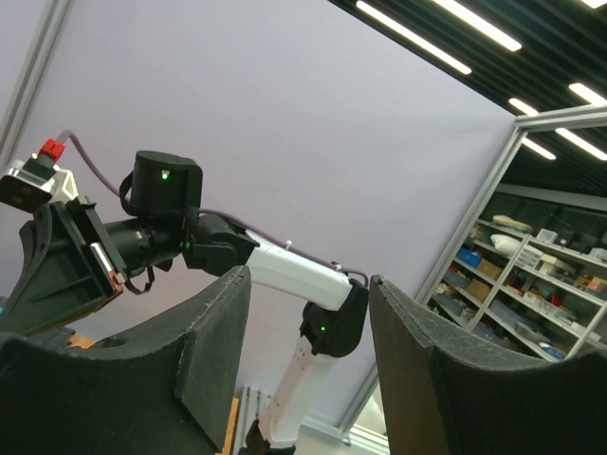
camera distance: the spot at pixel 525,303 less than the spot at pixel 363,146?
No.
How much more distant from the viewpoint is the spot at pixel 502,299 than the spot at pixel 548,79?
Roughly 1.96 meters.
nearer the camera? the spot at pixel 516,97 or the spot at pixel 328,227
The spot at pixel 328,227.
